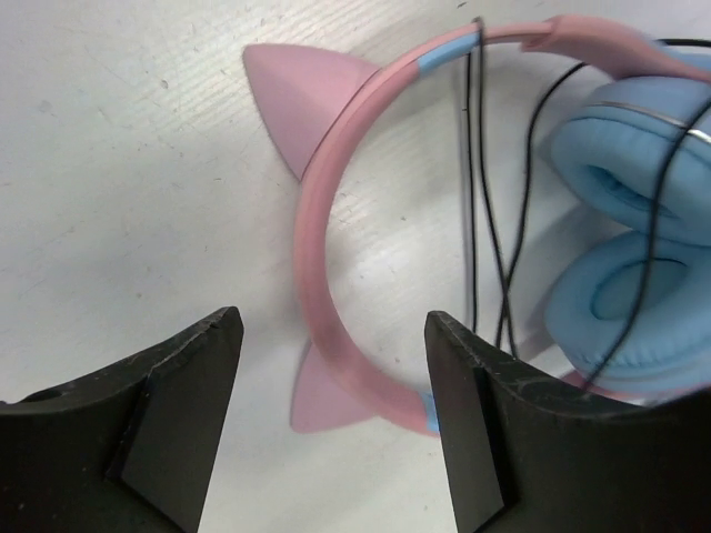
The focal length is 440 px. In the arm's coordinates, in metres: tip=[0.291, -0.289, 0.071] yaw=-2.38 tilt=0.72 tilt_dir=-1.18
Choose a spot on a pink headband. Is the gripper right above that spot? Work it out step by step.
Pink headband: at (322, 189)
Spot straight below the gripper: (312, 296)
Error right in the image: about 0.004 m
Error up in the image: about 0.042 m
Image right, in the arm's axes = (cos(yaw), sin(yaw)) = (cos(-2.38), sin(-2.38)) = (-0.724, -0.690)
Image up, in the arm's axes = (-sin(yaw), cos(yaw)) = (0.690, -0.724)
Move = error right * image right + error up * image up = 0.004 * (-0.724, -0.690) + 0.042 * (0.690, -0.724) = (0.026, -0.033) m
Target = tip + move = (0.291, -0.289) + (0.026, -0.033) = (0.317, -0.322) m
Distance to move = sqrt(0.026^2 + (-0.033)^2) = 0.042 m
Lined up (within 0.02 m)? 0.042 >= 0.02, so no
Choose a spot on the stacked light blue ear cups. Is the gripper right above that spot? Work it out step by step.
Stacked light blue ear cups: at (628, 222)
Spot straight below the gripper: (312, 296)
Error right in the image: about 0.133 m
Error up in the image: about 0.028 m
Image right, in the arm's axes = (cos(yaw), sin(yaw)) = (cos(-2.38), sin(-2.38)) = (-0.724, -0.690)
Image up, in the arm's axes = (-sin(yaw), cos(yaw)) = (0.690, -0.724)
Move = error right * image right + error up * image up = 0.133 * (-0.724, -0.690) + 0.028 * (0.690, -0.724) = (-0.077, -0.112) m
Target = tip + move = (0.291, -0.289) + (-0.077, -0.112) = (0.214, -0.401) m
Distance to move = sqrt((-0.077)^2 + (-0.112)^2) = 0.136 m
Lined up (within 0.02 m)? 0.136 >= 0.02, so no
